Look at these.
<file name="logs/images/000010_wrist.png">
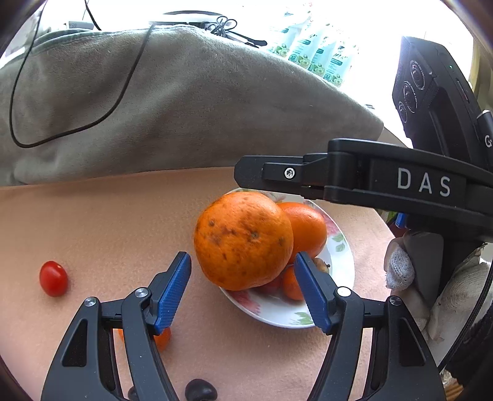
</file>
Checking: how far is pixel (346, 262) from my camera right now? about 19.6 centimetres
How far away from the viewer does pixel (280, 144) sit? about 28.1 centimetres
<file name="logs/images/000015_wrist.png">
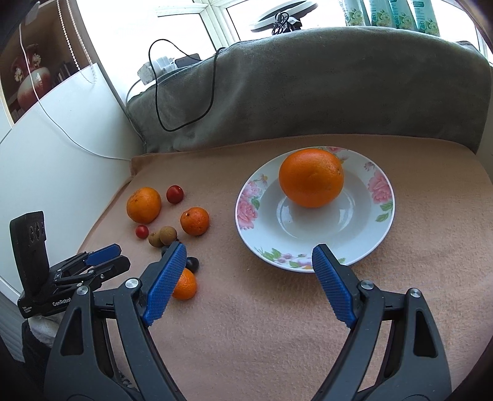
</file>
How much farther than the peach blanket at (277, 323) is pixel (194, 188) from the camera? about 19.7 centimetres
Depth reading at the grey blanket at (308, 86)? about 23.0 centimetres
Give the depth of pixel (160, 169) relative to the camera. about 44.7 centimetres
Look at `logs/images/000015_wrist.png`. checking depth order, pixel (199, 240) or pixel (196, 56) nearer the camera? pixel (199, 240)
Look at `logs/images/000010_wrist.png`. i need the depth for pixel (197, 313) about 14.1 centimetres
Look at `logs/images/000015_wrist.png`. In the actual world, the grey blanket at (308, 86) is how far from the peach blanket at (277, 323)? about 29.0 centimetres
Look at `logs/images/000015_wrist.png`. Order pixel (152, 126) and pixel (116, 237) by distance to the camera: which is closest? pixel (116, 237)
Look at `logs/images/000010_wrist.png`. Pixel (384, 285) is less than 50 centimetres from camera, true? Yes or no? yes
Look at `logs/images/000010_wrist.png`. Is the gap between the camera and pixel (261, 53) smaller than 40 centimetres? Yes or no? yes
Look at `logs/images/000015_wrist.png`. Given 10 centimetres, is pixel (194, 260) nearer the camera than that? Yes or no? no
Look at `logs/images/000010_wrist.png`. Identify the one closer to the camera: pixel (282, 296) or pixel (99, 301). pixel (99, 301)
